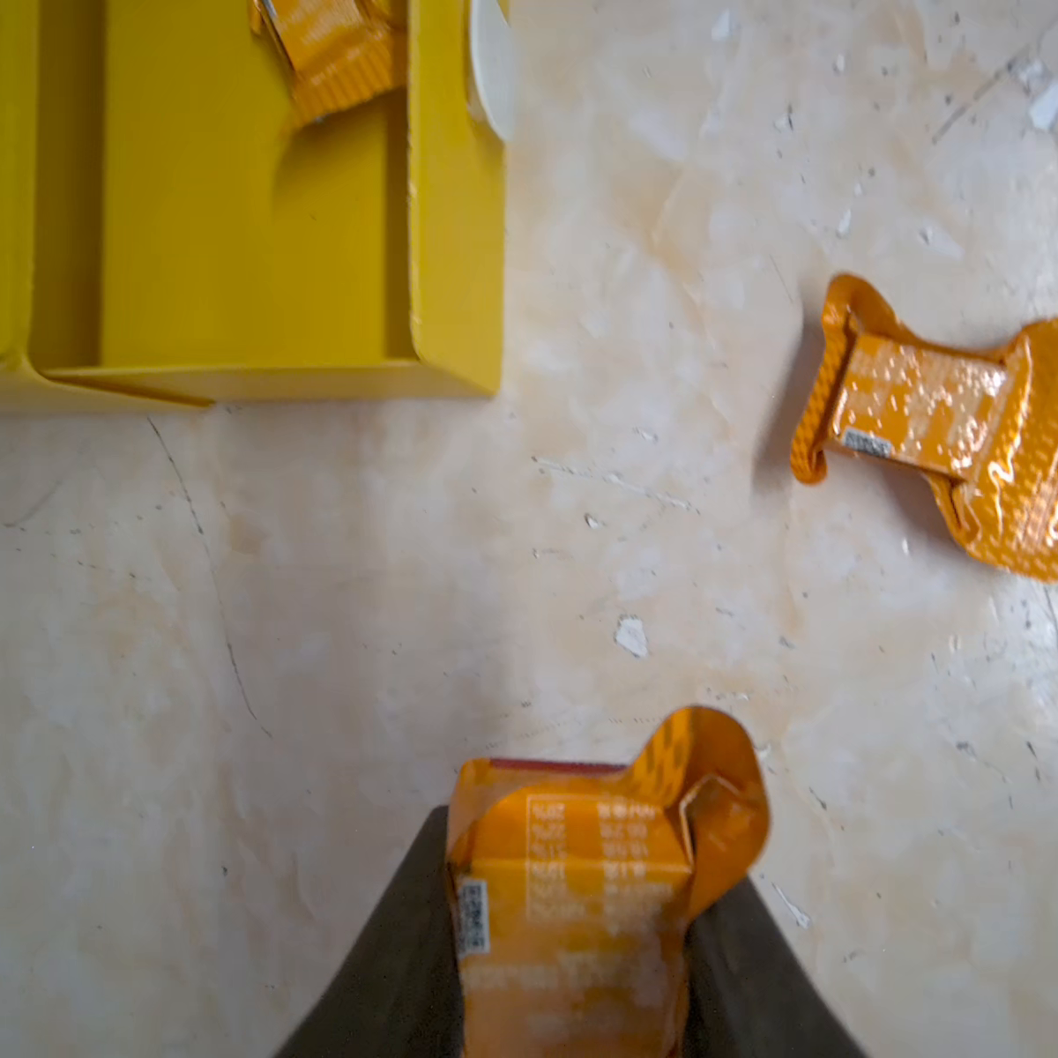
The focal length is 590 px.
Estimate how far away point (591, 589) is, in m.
0.213
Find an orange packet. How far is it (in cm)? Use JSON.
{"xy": [594, 853], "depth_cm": 6.8}
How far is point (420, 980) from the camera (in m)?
0.065
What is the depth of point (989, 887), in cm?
18.1
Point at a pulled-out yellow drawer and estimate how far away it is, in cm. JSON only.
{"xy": [30, 211], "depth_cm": 17.6}
